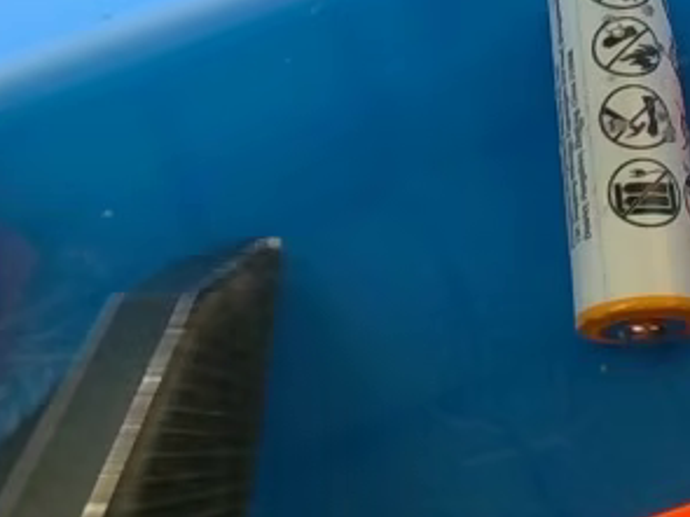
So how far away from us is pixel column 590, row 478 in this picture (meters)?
0.10

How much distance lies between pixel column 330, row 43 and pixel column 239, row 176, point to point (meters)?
0.02

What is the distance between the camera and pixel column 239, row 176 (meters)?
0.11

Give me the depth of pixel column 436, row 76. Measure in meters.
0.11

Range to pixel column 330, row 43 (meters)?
0.12

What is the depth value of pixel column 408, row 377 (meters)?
0.10

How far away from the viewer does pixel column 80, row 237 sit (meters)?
0.11

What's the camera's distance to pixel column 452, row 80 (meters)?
0.11

